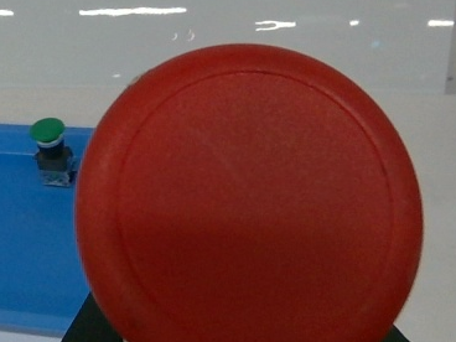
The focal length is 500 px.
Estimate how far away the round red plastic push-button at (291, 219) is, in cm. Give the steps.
True size ≈ 4.4 cm
Endpoints: (74, 219), (423, 219)
Apparent size = 423 - 74 = 349 px
Depth = focal length * true size / apparent size = 500 * 4.4 / 349 = 6.3 cm
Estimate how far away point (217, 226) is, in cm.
6.1
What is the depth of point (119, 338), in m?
0.071
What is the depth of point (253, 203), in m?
0.061
